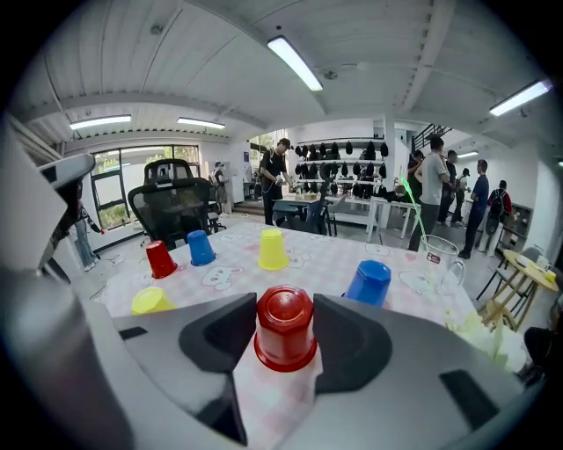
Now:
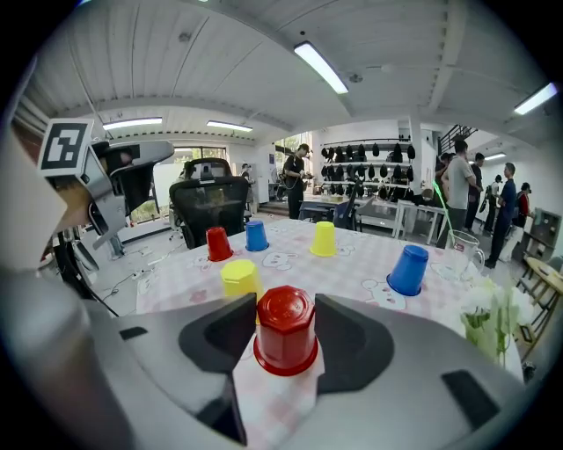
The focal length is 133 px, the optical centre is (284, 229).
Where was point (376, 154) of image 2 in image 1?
[349, 152]
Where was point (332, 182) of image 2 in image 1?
[306, 180]
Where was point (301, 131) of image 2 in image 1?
[276, 128]
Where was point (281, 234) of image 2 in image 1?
[234, 241]
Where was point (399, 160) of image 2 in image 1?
[372, 158]
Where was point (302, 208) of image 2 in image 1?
[275, 208]
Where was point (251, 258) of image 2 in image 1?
[192, 275]
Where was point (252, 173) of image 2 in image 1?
[226, 172]
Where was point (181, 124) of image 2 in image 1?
[151, 121]
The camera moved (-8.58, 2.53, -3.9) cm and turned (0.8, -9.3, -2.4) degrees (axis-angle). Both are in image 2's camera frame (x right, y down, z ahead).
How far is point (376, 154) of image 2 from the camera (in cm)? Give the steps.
Same point in image 1: (349, 152)
Lens distortion: too large to triangulate
Estimated depth ≈ 211.2 cm
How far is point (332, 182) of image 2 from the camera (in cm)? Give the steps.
Same point in image 1: (306, 180)
Lens distortion: small
Without the rotation = (306, 180) rotated by (-0.8, 9.3, 2.4) degrees = (331, 182)
Parallax in x = 331 − 332 = -1 px, too small to triangulate
Estimated depth ≈ 293.8 cm
